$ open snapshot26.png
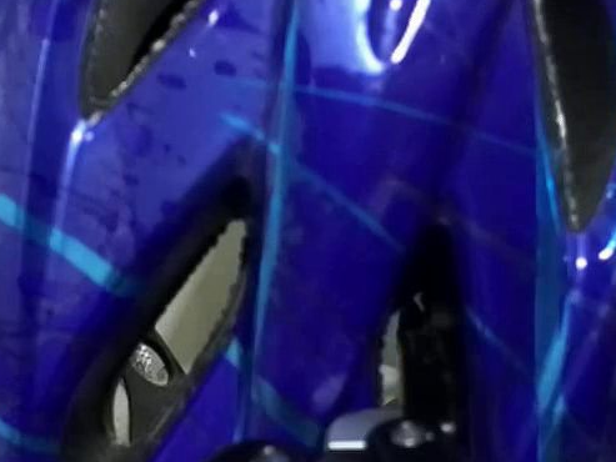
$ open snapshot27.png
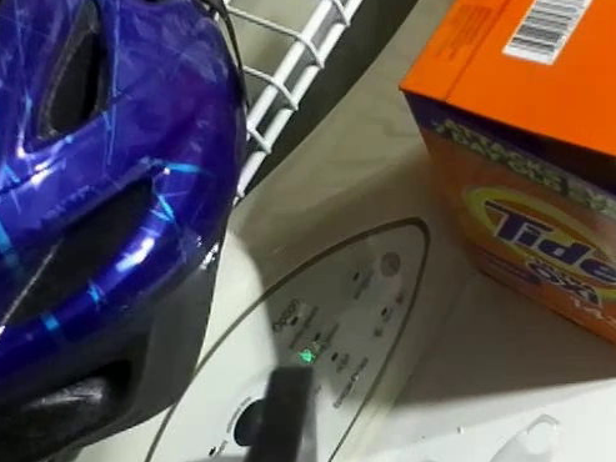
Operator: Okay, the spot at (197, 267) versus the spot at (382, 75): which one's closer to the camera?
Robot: It looks like the spot at (197, 267) is nearer.
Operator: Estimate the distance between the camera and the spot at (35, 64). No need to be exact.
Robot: Roughly 31 centimetres.
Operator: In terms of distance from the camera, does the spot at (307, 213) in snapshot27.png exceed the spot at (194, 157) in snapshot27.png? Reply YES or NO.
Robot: YES.
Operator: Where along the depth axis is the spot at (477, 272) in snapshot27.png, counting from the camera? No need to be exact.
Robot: Somewhere near 69 centimetres.
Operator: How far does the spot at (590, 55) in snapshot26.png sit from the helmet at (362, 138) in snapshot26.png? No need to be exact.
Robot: That's roughly 4 centimetres.
